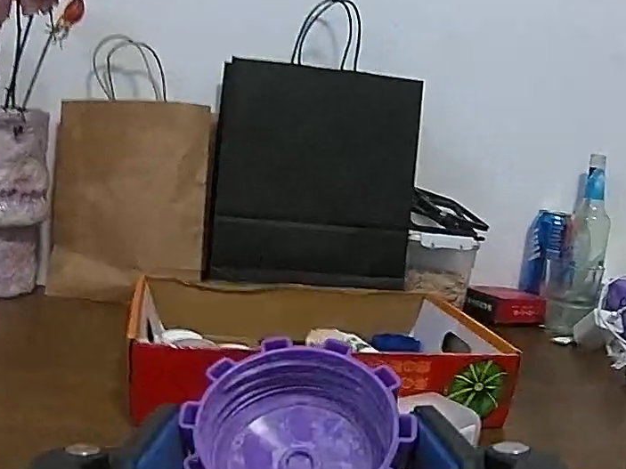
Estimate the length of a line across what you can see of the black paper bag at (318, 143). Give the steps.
True size ≈ 25.5 cm
Edge pixels: (216, 133), (416, 153)
Size in pixels = √((416 − 216)² + (153 − 133)²) = 201 px
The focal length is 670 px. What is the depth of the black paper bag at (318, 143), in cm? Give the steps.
Depth = focal length × true size / size in pixels = 670 × 25.5 / 201 = 85.0 cm
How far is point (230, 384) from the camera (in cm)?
15.2
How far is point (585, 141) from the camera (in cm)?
100.1
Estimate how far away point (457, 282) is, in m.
0.90
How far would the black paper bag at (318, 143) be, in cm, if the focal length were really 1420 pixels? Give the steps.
Depth = focal length × true size / size in pixels = 1420 × 25.5 / 201 = 180.1 cm
